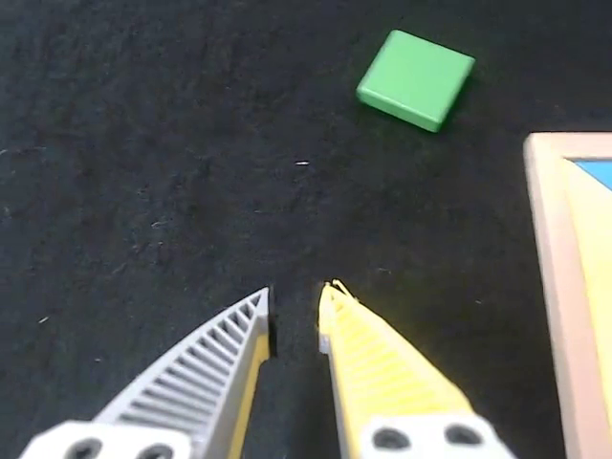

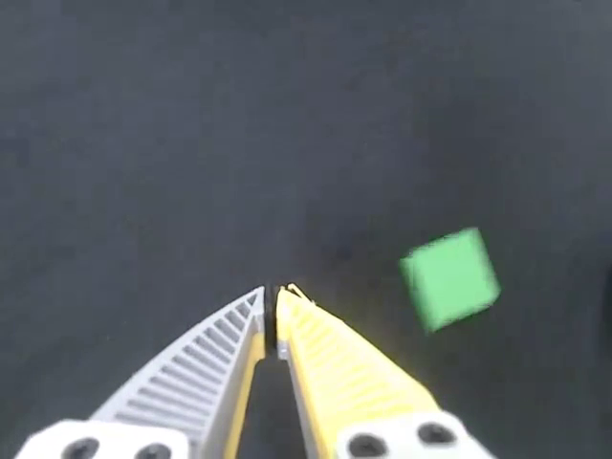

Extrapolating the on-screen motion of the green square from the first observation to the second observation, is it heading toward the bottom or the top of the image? the bottom
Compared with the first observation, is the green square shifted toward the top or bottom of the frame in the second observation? bottom
